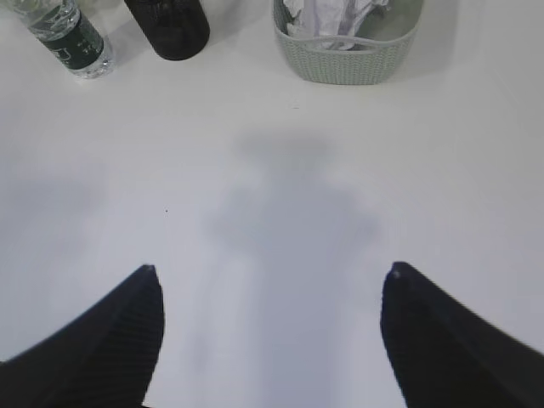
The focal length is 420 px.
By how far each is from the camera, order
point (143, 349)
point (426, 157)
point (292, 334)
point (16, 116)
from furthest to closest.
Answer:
point (16, 116), point (426, 157), point (292, 334), point (143, 349)

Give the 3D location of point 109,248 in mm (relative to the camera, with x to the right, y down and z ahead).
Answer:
(-184, 69, 470)

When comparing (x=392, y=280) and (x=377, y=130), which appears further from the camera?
(x=377, y=130)

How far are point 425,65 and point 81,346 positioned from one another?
1.599ft

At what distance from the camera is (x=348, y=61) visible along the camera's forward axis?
1.410 feet

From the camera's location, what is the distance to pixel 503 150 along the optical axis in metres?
0.434

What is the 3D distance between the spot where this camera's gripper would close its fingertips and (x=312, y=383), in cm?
31.2

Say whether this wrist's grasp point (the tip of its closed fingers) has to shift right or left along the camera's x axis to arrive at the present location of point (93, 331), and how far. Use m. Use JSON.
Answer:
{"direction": "left", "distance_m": 0.034}

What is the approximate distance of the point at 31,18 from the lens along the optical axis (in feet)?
1.503

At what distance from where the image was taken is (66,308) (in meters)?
0.453

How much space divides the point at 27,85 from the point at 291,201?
0.403 m

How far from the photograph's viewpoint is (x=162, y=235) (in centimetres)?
46.4

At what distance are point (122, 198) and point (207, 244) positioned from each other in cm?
12.2

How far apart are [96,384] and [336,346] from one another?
350mm

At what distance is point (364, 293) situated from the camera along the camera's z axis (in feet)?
1.339

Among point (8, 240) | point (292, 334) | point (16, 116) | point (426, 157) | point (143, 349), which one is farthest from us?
point (16, 116)

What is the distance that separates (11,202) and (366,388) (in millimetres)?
455

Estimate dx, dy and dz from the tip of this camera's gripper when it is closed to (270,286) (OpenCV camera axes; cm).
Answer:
(-0.2, 7.6, 30.4)

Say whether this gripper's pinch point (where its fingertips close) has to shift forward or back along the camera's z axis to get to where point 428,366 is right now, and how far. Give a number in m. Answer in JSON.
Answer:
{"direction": "back", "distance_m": 0.031}

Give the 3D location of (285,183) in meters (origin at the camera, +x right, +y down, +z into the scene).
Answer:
(0.013, -0.005, 0.462)

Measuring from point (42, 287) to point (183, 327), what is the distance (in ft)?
0.568

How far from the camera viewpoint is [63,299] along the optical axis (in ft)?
1.502

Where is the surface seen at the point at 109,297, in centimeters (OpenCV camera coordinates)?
(-3.8, 2.5, 9.6)

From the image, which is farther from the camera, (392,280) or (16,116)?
(16,116)

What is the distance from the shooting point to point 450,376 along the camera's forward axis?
0.080 metres

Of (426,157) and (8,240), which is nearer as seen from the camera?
(426,157)

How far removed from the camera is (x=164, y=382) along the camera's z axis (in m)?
0.409
